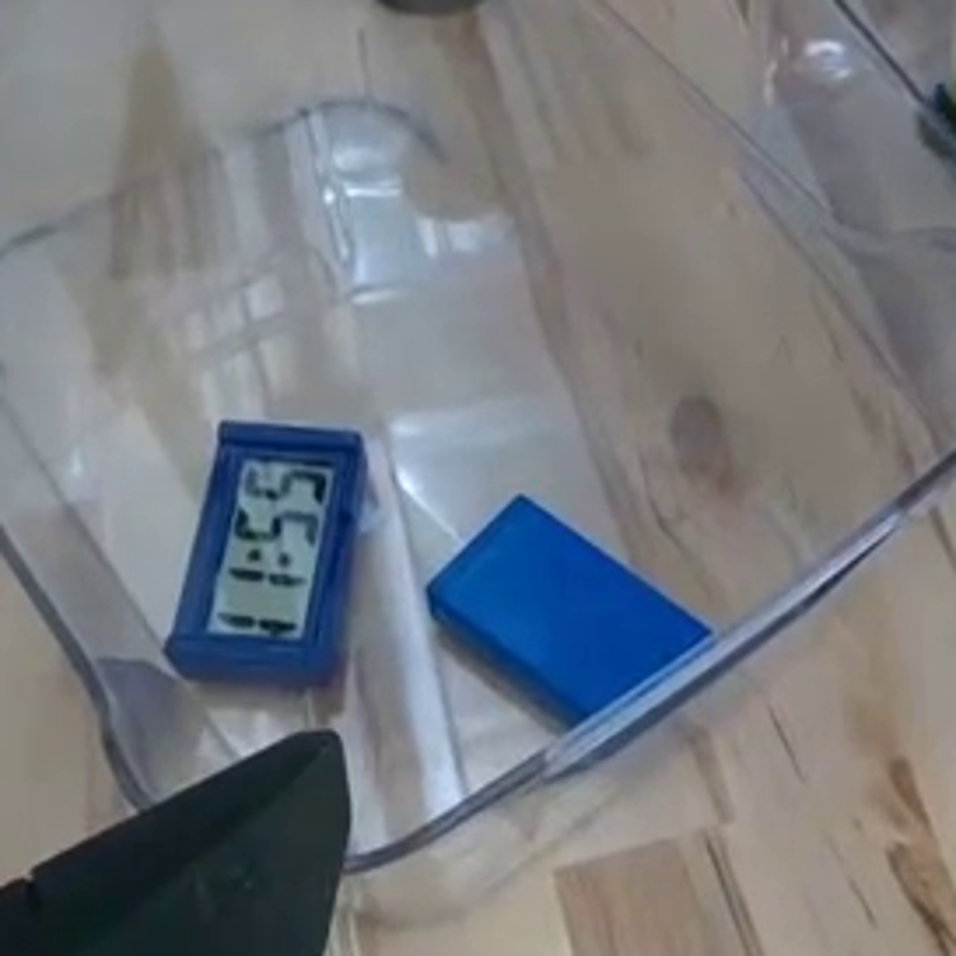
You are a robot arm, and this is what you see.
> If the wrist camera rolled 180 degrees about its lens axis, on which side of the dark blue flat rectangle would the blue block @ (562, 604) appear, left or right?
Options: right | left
left
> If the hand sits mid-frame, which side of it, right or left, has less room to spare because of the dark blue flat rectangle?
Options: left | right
left
